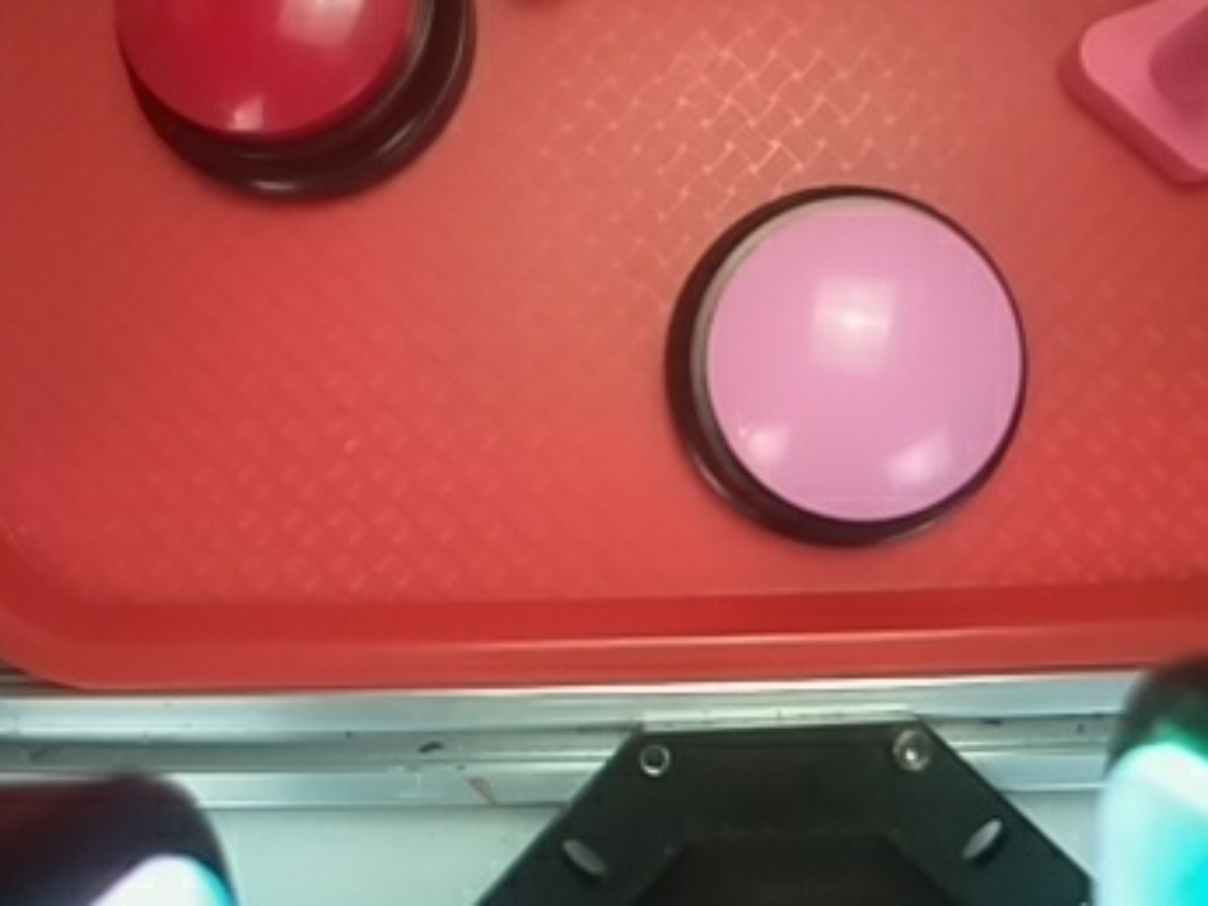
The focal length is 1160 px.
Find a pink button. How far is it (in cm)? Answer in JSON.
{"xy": [856, 362], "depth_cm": 25.1}
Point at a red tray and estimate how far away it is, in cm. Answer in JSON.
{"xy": [327, 522], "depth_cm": 28.1}
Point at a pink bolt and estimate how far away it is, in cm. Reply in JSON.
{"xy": [1199, 75], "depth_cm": 25.8}
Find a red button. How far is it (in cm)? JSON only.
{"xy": [281, 1], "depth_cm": 24.7}
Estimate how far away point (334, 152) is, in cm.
26.7
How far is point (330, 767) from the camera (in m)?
0.278
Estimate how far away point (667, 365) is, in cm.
27.9
